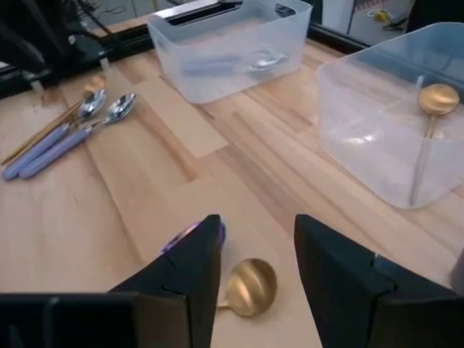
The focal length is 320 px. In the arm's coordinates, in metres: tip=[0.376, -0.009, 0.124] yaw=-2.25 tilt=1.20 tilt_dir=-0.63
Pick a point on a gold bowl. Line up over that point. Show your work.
Gold bowl: at (249, 284)
Spot straight below the gripper: below the image
Gap right in the image ~ -0.013 m
Gap up in the image ~ 0.043 m
Image right, in the arm's axes = (cos(yaw), sin(yaw)) = (cos(-2.25), sin(-2.25)) = (-0.628, -0.778)
Image up, in the arm's axes = (-sin(yaw), cos(yaw)) = (0.778, -0.628)
Move = gap right * image right + gap up * image up = -0.013 * (-0.628, -0.778) + 0.043 * (0.778, -0.628) = (0.042, -0.017) m
New position = tip + move = (0.376, -0.009) + (0.042, -0.017) = (0.418, -0.026) m
Distance to move = sqrt(0.042**2 + (-0.017)**2) = 0.045 m
Already lined up (within 0.02 m)? 0.045 >= 0.02, so no
